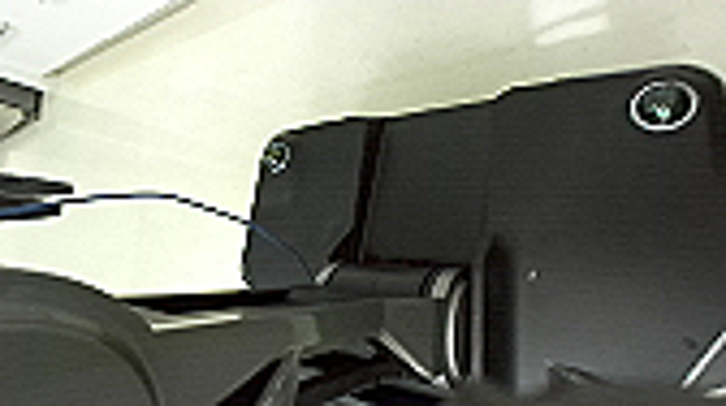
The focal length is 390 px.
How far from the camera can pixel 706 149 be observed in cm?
37.8

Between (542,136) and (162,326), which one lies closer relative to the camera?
(162,326)

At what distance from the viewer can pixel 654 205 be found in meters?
0.393

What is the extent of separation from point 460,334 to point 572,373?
4.40 inches

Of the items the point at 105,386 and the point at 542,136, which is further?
the point at 542,136

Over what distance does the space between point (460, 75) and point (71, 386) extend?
84.7cm

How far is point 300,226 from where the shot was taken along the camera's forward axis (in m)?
0.633

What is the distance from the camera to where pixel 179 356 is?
0.565ft

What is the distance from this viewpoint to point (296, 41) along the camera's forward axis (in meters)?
1.109

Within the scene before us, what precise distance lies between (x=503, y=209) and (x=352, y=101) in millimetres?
610

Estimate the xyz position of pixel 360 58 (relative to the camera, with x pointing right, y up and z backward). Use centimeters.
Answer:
(-0.3, 36.0, -97.5)

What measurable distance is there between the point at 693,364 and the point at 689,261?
9.4 centimetres

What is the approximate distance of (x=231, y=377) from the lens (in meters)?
0.195

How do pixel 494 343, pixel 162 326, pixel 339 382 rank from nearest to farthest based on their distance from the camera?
pixel 162 326
pixel 339 382
pixel 494 343

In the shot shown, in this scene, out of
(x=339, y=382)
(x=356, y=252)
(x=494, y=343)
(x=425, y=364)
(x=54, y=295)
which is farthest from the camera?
(x=356, y=252)

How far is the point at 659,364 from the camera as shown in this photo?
36.8 centimetres

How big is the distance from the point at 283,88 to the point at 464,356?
0.922 meters

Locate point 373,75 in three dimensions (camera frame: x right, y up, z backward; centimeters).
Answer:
(2.8, 30.9, -95.0)

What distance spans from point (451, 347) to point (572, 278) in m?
0.150

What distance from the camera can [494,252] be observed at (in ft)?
1.462

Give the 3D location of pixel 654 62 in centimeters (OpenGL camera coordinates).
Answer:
(49.2, 23.6, -65.7)

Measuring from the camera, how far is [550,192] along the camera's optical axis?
43.6 cm
